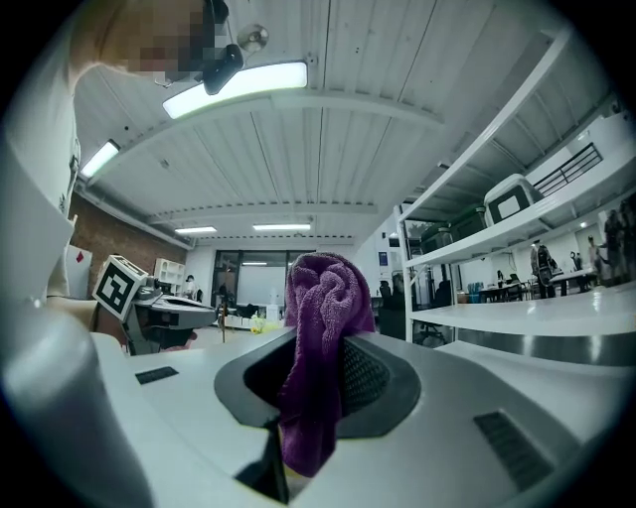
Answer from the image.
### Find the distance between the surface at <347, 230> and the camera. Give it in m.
Approx. 4.203 meters.

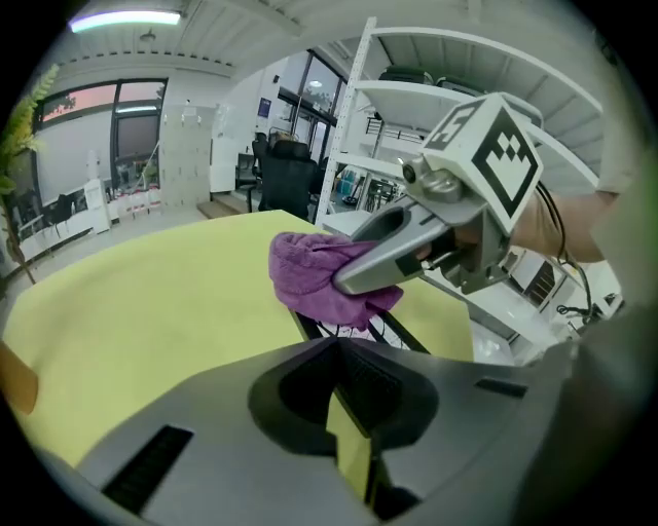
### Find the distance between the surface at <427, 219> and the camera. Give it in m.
Approx. 0.099 meters.

